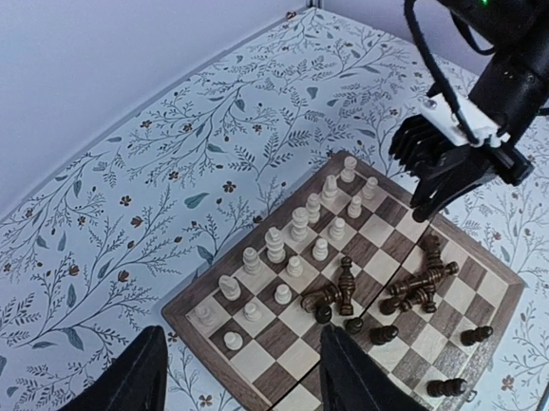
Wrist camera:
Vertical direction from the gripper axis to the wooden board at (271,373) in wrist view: down
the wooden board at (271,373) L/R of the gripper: right
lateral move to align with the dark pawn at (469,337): right 21 cm
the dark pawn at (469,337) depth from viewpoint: 23 cm
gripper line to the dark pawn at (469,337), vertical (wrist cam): down 15 cm
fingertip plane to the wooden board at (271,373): 9 cm
